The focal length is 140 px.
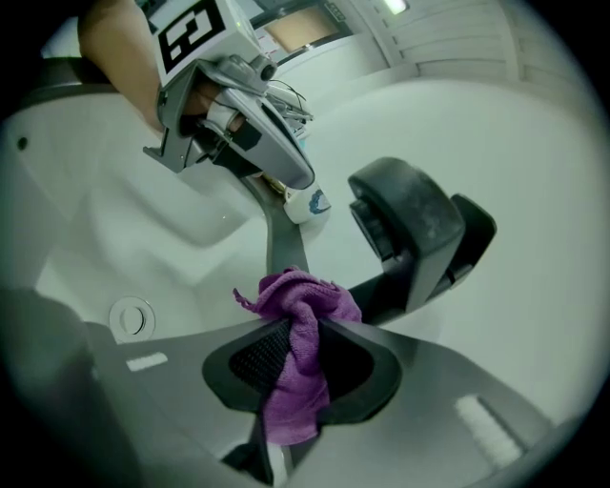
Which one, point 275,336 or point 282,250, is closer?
point 275,336

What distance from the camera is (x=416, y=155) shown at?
0.269m

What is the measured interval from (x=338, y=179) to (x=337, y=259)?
259mm

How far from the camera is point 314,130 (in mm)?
1022

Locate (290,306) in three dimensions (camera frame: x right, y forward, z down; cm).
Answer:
(-1.3, 10.6, 4.9)

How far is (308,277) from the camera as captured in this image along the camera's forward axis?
117mm

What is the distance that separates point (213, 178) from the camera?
23.8 centimetres

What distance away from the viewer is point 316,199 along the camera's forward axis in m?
0.293

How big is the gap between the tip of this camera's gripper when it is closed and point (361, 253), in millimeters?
161

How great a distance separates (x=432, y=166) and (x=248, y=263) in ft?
1.323

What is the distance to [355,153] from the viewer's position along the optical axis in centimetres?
43.1

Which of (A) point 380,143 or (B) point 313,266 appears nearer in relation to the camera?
(B) point 313,266

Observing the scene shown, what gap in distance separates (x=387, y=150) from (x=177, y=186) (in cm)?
52.2

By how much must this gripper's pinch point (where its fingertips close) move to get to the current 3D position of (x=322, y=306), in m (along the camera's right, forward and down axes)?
(0.020, 0.004, -0.002)

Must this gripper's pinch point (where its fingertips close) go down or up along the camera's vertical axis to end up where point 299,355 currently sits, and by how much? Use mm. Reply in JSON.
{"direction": "down", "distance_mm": 24}

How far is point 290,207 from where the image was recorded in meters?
0.315

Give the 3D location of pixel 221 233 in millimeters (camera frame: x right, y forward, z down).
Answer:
(-150, 233, -19)

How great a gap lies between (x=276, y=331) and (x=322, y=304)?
0.044 m

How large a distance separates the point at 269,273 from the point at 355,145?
556 mm

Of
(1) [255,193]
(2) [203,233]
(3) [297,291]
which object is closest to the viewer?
(3) [297,291]

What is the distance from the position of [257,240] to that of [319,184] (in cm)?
30.9

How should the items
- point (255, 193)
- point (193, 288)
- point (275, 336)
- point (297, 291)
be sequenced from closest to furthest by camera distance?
point (275, 336)
point (297, 291)
point (193, 288)
point (255, 193)

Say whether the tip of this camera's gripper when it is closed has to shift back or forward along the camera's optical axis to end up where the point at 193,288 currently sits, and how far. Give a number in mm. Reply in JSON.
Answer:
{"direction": "forward", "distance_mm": 68}

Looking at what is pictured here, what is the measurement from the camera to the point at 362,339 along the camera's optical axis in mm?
61

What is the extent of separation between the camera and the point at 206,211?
227 millimetres

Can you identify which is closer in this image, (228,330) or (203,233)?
(228,330)

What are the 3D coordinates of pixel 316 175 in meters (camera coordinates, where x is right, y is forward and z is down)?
(0.037, 0.481, -0.241)
